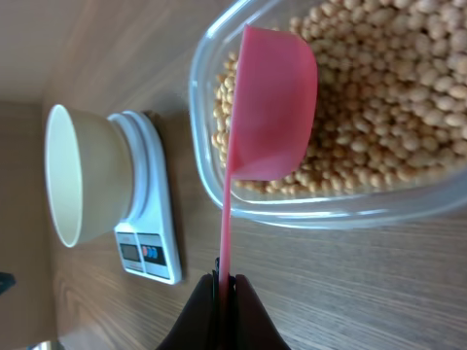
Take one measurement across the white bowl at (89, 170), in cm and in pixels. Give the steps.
Physical size ~ 13.8 cm
Edges: (89, 113), (89, 239)
Size in pixels = 239 - 113 = 126 px
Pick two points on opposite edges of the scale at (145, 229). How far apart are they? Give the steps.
Physical size ~ 21.3 cm
Edges: (127, 110), (151, 278)
Size in pixels = sqrt((151 - 127)**2 + (278 - 110)**2) = 170 px
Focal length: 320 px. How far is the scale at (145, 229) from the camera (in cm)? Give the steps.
Distance from the camera = focal length * physical size / size in pixels = 320 * 21.3 / 170 = 40.1 cm
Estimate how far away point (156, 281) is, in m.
0.424
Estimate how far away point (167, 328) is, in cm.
40.8
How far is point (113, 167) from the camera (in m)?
0.335
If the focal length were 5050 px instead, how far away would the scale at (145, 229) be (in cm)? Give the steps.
Distance from the camera = focal length * physical size / size in pixels = 5050 * 21.3 / 170 = 632.7 cm
